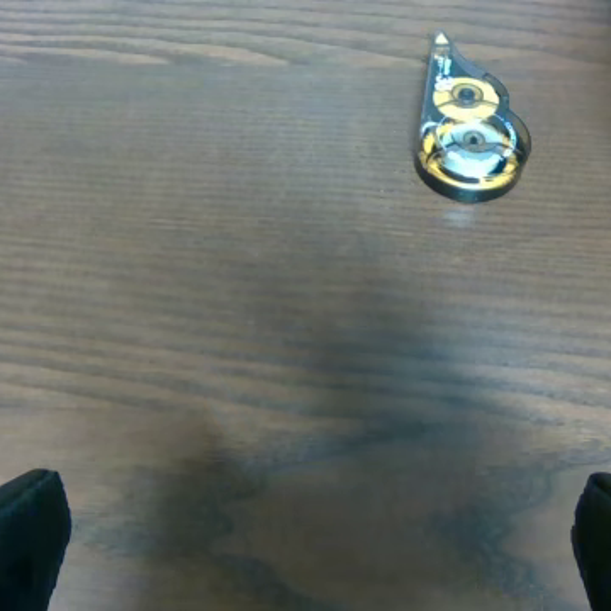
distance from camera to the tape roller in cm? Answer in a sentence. In this image, the depth of the tape roller is roughly 22.7 centimetres.
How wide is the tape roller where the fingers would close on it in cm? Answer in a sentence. In reality, the tape roller is 4.5 centimetres wide.
